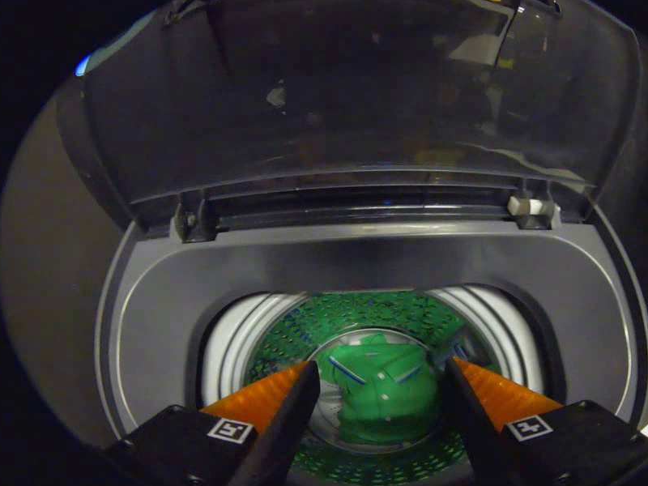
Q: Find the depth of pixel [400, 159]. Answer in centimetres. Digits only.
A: 14.4
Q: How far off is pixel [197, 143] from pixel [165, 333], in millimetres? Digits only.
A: 147
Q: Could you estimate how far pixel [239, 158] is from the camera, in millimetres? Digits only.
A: 151
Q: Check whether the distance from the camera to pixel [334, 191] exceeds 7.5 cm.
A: yes
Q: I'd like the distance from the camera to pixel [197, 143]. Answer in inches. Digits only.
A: 5.6
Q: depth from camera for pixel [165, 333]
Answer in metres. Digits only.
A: 0.159
